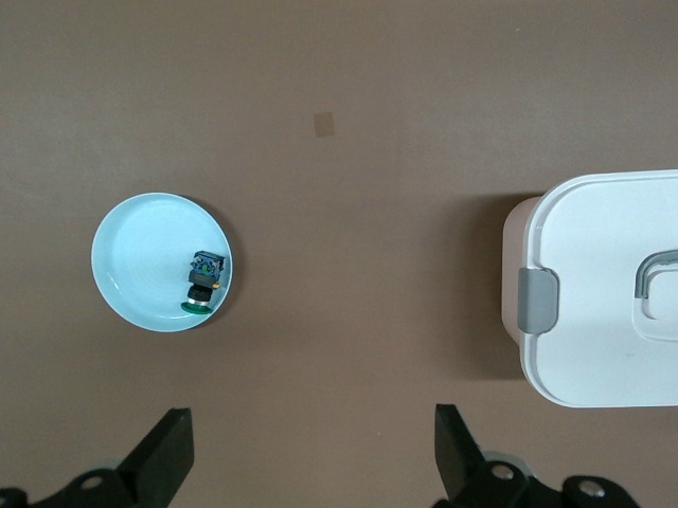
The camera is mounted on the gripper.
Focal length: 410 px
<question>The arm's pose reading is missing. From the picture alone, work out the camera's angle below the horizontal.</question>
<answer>About 82°.</answer>
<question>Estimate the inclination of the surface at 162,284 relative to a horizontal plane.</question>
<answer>About 1°.</answer>
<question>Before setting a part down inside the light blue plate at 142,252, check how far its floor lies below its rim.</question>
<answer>About 15 mm.</answer>
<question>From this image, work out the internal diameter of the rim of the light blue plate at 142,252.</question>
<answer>About 173 mm.</answer>
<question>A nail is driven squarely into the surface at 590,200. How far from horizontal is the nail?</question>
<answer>About 88°.</answer>
